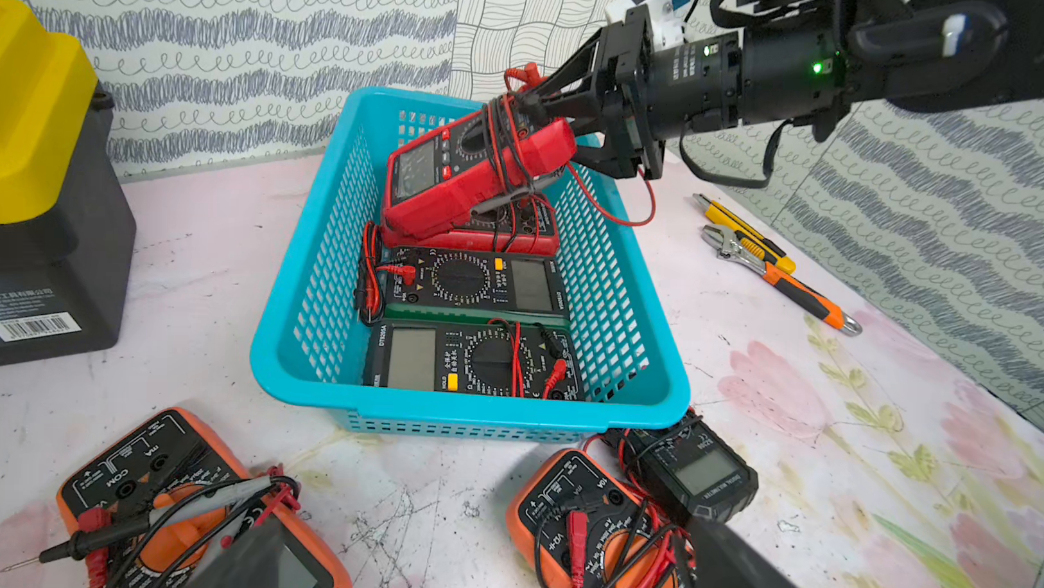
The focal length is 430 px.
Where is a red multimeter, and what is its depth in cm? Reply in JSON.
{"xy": [442, 171], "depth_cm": 36.6}
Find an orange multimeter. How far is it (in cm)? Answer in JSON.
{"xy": [172, 455], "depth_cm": 26.2}
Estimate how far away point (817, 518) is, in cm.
34.7
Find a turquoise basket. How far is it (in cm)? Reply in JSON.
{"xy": [309, 348], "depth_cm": 28.5}
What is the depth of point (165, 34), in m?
0.419
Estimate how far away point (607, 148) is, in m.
0.347
